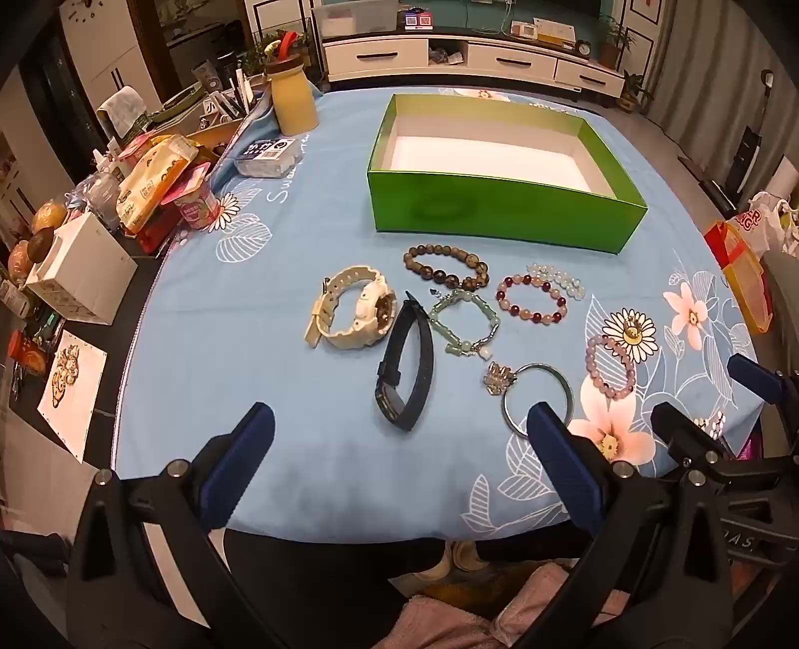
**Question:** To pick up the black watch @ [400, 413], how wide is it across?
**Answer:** 37 millimetres

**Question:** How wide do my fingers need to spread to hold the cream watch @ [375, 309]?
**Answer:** 65 millimetres

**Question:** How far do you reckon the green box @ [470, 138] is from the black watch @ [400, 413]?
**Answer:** 386 millimetres

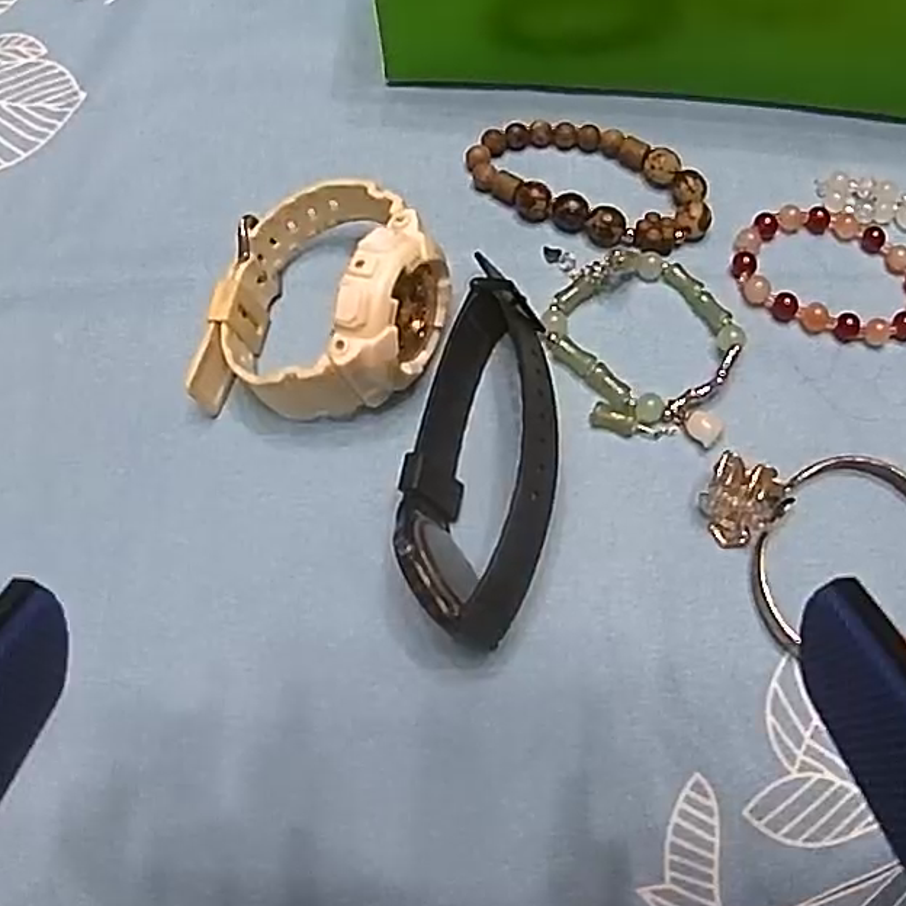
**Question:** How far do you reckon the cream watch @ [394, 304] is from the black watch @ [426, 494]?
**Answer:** 47 millimetres

